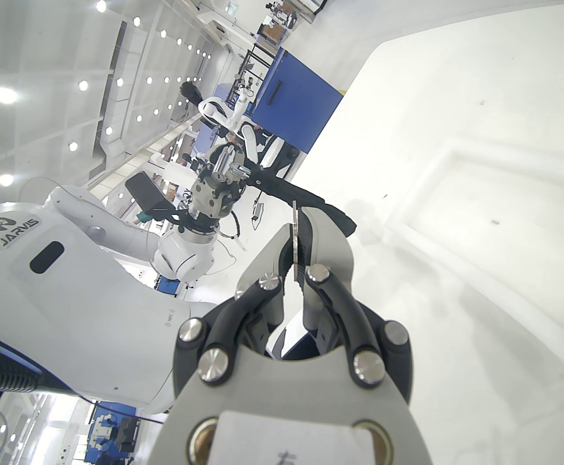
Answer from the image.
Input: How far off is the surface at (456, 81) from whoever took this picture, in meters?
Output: 0.373 meters.
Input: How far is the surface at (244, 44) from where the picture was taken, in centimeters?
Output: About 559.6 centimeters.
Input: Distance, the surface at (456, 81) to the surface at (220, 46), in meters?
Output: They're about 7.499 meters apart.
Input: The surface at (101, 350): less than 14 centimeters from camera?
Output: no
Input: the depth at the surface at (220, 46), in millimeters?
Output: Somewhere near 5730 millimeters.
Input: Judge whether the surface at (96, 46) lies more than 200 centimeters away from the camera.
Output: yes
